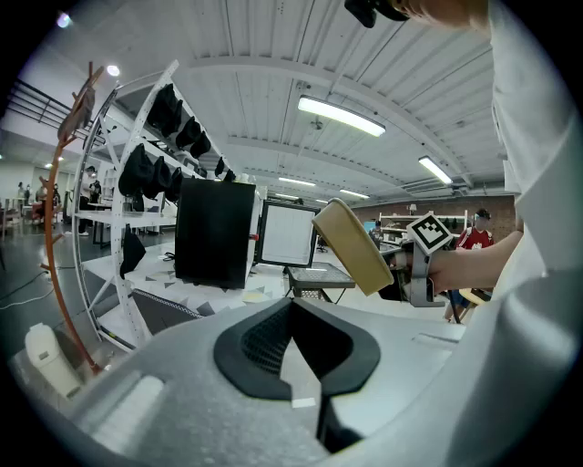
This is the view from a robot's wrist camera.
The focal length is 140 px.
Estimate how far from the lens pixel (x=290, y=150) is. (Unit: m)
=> 2.85
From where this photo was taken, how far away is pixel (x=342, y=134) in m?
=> 2.16
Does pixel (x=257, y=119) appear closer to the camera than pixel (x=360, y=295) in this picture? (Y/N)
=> Y
